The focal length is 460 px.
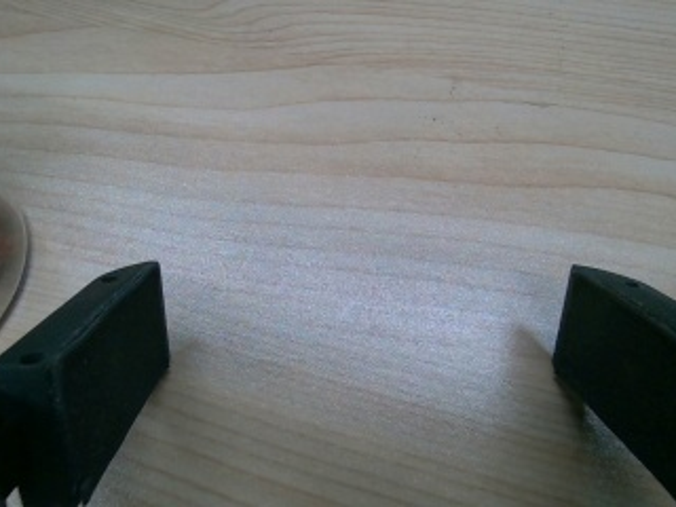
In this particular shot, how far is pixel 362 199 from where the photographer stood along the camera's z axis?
0.121 m

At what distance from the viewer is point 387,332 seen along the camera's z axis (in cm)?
10.5

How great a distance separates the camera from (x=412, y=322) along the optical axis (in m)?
0.106

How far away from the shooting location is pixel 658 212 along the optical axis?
12.3cm

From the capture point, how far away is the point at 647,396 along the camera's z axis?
6.9 centimetres

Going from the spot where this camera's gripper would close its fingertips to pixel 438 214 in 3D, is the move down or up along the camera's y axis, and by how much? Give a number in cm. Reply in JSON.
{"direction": "up", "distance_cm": 1.9}

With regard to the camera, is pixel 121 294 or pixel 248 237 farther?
pixel 248 237

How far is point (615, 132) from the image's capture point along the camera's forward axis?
13.5cm

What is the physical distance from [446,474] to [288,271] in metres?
0.055

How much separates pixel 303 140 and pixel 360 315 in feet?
0.176

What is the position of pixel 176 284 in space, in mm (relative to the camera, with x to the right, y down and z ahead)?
(-39, 7, 108)

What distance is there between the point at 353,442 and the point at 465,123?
93mm

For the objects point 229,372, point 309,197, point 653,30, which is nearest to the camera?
point 229,372

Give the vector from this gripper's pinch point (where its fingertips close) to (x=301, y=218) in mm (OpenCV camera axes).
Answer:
(-14, -17, 5)

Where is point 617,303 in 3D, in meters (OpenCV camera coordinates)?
(0.044, 0.008, 0.074)

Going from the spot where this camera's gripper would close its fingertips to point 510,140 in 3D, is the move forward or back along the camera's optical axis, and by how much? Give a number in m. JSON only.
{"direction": "forward", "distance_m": 0.020}

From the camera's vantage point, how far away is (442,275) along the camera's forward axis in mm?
112

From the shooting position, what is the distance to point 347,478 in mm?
91

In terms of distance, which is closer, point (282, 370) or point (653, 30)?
point (282, 370)

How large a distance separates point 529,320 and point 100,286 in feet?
0.297

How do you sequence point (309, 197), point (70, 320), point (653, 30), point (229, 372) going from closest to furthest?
point (70, 320) < point (229, 372) < point (309, 197) < point (653, 30)

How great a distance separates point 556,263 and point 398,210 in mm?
41

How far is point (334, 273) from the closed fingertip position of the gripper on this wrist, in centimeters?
0.7

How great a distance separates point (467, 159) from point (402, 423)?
0.073 metres

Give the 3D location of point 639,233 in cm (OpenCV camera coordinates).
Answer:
(7.7, -0.5, 12.0)

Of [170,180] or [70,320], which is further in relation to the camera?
[170,180]

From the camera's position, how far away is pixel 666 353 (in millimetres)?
65
